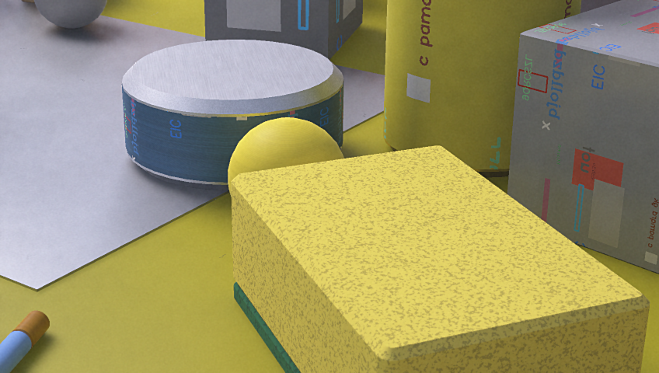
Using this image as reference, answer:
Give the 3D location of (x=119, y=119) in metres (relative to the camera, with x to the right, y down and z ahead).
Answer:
(-0.089, -0.029, 0.490)

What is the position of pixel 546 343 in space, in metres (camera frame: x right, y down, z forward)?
(0.049, 0.035, 0.259)

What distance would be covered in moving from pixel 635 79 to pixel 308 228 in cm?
12.0

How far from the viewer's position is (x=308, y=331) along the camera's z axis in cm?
28.6

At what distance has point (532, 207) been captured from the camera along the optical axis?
1.289ft

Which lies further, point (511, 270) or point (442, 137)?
point (442, 137)

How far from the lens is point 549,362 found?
0.261 meters

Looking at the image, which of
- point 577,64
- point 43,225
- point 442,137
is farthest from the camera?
point 442,137

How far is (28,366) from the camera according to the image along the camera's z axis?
1.024ft

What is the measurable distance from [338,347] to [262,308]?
57 millimetres

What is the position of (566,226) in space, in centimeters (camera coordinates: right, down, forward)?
(7.9, 1.3, 38.5)

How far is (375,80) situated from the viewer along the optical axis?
54.3 cm

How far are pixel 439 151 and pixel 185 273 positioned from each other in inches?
3.48

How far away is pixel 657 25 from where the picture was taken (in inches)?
15.19

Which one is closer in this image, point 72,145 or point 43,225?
point 43,225

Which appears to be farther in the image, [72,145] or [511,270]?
[72,145]

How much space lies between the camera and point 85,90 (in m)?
0.524

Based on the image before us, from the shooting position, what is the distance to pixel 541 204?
39.0 cm

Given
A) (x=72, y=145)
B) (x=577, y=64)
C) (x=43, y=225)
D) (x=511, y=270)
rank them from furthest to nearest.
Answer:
(x=72, y=145) > (x=43, y=225) > (x=577, y=64) > (x=511, y=270)

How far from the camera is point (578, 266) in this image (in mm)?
281

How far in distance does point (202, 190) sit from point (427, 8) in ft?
0.345

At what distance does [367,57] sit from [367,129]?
0.105 meters
